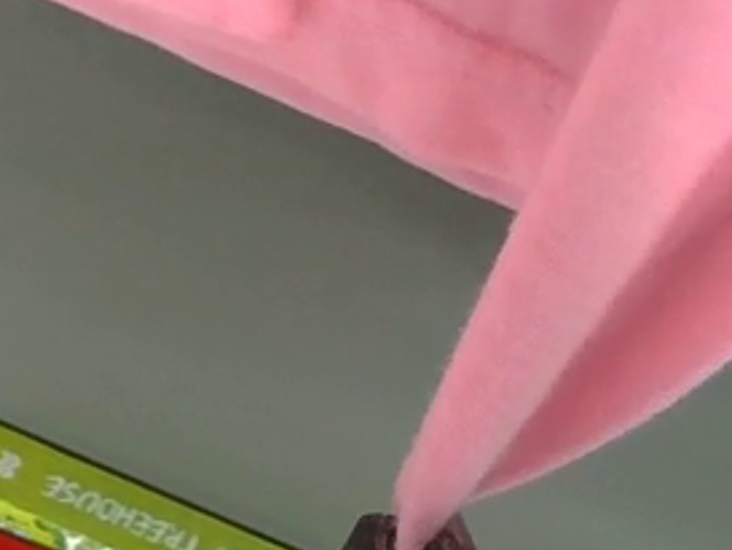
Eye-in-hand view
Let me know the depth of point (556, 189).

0.105 m

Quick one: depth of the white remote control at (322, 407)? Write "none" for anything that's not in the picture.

none

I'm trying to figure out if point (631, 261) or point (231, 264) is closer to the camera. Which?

point (631, 261)

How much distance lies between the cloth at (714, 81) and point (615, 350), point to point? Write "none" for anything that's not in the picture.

0.030 m

